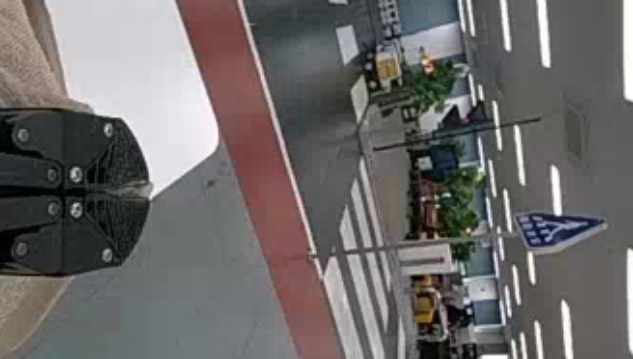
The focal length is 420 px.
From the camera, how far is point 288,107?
3.609 m

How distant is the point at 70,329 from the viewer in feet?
3.896

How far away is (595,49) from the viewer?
168.64 inches

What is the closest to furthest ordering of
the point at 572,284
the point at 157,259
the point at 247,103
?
the point at 157,259
the point at 247,103
the point at 572,284

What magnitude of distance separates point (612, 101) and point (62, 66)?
4857mm

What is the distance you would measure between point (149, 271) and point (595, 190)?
5084 millimetres

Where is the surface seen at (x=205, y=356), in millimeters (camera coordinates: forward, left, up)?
(1826, 499, -792)

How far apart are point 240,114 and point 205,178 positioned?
26.52 inches

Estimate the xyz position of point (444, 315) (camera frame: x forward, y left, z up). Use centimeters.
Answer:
(863.5, -259.7, -277.7)

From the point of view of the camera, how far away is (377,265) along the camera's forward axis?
6218mm

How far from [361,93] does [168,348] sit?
22.623 ft

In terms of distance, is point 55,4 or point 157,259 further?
point 157,259

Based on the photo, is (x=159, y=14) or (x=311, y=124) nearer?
(x=159, y=14)

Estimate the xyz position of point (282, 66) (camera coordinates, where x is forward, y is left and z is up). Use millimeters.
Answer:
(3648, 300, 979)

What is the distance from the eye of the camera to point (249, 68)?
292.5 cm

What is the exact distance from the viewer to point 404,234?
9.726 metres

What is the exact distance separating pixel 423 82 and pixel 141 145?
29.464ft

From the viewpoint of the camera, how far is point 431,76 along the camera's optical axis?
886.5cm

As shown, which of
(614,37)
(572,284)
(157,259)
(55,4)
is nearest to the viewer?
(55,4)

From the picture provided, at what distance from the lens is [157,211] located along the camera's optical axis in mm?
1667

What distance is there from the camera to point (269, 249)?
2.693 meters

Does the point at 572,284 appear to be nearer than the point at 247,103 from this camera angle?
No

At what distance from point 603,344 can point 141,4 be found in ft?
21.784
